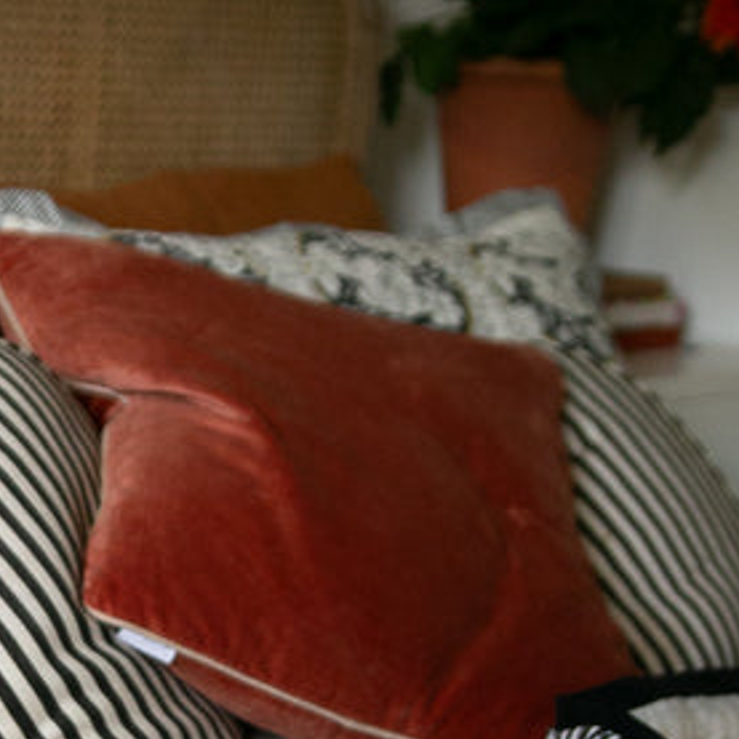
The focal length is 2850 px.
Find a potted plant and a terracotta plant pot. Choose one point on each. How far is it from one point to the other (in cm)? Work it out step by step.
Potted plant: at (566, 22), depth ≈ 316.5 cm
Terracotta plant pot: at (521, 137), depth ≈ 324.6 cm
Difference across the image ≈ 11.8 cm
Depth difference = 324.6 - 316.5 = 8.1 cm
Distance = √(difference across the image² + depth difference²) = √(11.8² + 8.1²) = 14.3 cm
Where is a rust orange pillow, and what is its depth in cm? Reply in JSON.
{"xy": [321, 505], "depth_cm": 212.4}
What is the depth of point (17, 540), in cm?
205.7
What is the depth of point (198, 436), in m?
2.142
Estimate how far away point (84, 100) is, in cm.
297.6
